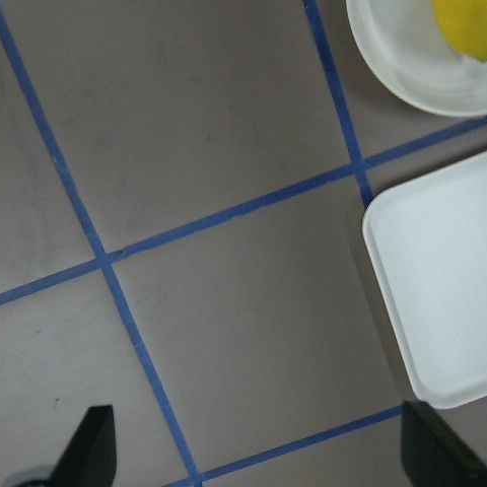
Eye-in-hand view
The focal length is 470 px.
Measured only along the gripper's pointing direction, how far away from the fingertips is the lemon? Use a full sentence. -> The lemon lies ahead of the gripper tips, along the gripper axis, by 19.5 cm.
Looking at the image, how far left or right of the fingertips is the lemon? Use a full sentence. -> The sideways correction needed to align the end effector with the lemon is 17.4 cm right.
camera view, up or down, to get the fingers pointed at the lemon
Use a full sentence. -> In this camera frame, the fingers aim at the lemon once they move up.
